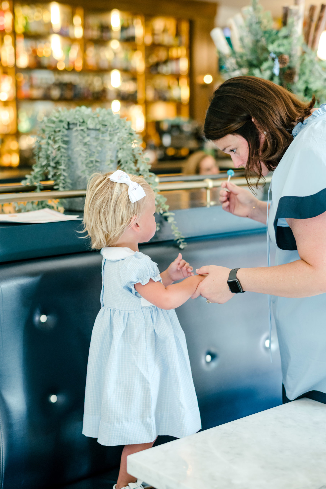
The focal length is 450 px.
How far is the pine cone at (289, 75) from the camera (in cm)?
200.8
